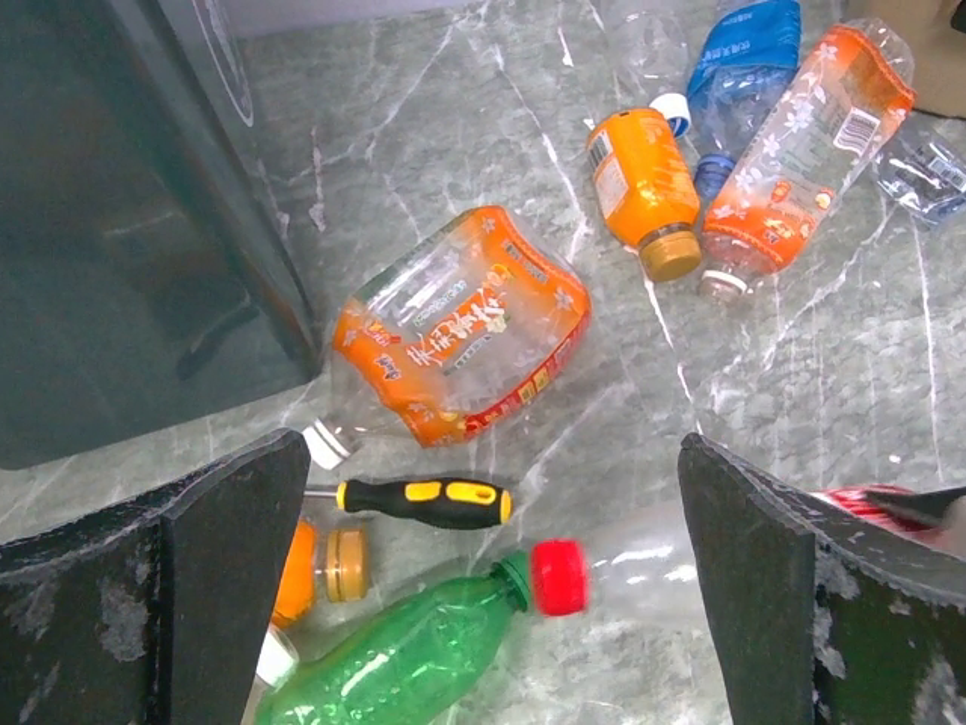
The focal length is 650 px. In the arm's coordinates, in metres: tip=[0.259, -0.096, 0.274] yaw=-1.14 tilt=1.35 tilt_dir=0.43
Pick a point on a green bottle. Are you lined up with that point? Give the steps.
Green bottle: pixel (405, 665)
Where the gripper would land, going straight down: (498, 584)
Gap right in the picture: about -0.045 m
Gap up in the picture: about -0.041 m
Picture right, in the arm's axes = (cos(yaw), sin(yaw)) = (cos(-1.14), sin(-1.14)) = (0.418, -0.909)
Picture up, in the arm's axes = (-sin(yaw), cos(yaw)) = (0.909, 0.418)
Move = gap right * picture right + gap up * picture up = -0.045 * (0.418, -0.909) + (-0.041) * (0.909, 0.418) = (-0.056, 0.024) m
Goal = tip + move = (0.259, -0.096) + (-0.056, 0.024) = (0.203, -0.072) m
Distance to move = sqrt((-0.056)^2 + 0.024^2) = 0.061 m
Lined up (within 0.02 m)? 0.061 >= 0.02, so no
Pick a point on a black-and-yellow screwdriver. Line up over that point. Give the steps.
Black-and-yellow screwdriver: pixel (441, 502)
Where the gripper would land, going straight down: (498, 584)
Gap right in the picture: about -0.033 m
Gap up in the picture: about 0.045 m
Picture right, in the arm's axes = (cos(yaw), sin(yaw)) = (cos(-1.14), sin(-1.14)) = (0.418, -0.909)
Picture up, in the arm's axes = (-sin(yaw), cos(yaw)) = (0.909, 0.418)
Move = gap right * picture right + gap up * picture up = -0.033 * (0.418, -0.909) + 0.045 * (0.909, 0.418) = (0.027, 0.049) m
Goal = tip + move = (0.259, -0.096) + (0.027, 0.049) = (0.286, -0.047) m
Distance to move = sqrt(0.027^2 + 0.049^2) = 0.056 m
Already lined up (within 0.02 m)? 0.056 >= 0.02, so no
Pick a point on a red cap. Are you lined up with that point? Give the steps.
Red cap: pixel (560, 577)
Where the gripper would land, going straight down: (498, 584)
Gap right in the picture: about 0.028 m
Gap up in the picture: about -0.008 m
Picture right, in the arm's axes = (cos(yaw), sin(yaw)) = (cos(-1.14), sin(-1.14)) = (0.418, -0.909)
Picture up, in the arm's axes = (-sin(yaw), cos(yaw)) = (0.909, 0.418)
Move = gap right * picture right + gap up * picture up = 0.028 * (0.418, -0.909) + (-0.008) * (0.909, 0.418) = (0.004, -0.029) m
Goal = tip + move = (0.259, -0.096) + (0.004, -0.029) = (0.263, -0.125) m
Distance to move = sqrt(0.004^2 + (-0.029)^2) = 0.029 m
Lined up (within 0.02 m)? 0.029 >= 0.02, so no
